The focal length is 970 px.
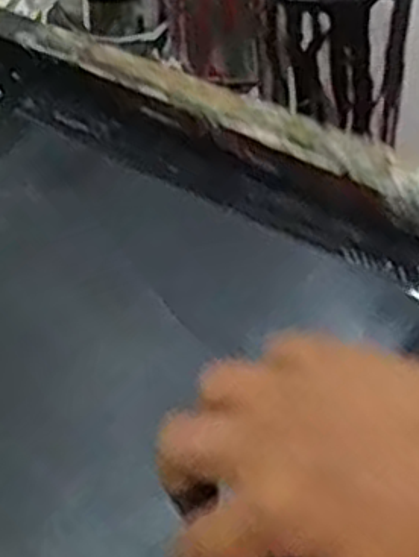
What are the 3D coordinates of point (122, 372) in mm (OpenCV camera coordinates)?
(-47, 51, 520)

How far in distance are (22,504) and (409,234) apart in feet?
0.799

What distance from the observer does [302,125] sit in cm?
57.1

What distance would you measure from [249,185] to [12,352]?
177mm

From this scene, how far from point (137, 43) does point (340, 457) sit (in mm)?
565

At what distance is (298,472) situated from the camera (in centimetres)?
30.7

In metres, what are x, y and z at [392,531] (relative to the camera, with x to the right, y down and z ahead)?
(0.055, 0.076, 0.294)

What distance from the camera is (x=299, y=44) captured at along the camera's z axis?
0.600 metres

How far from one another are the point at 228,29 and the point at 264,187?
0.177 m

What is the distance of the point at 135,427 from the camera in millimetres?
490

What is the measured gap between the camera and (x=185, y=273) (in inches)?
21.86

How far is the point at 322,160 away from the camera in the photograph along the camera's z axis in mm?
545

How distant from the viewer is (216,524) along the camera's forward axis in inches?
12.55

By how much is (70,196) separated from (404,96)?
0.224 m

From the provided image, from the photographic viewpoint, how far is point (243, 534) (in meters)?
0.314

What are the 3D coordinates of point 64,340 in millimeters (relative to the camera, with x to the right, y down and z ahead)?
(-82, 35, 548)

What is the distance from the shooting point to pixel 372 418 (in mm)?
313
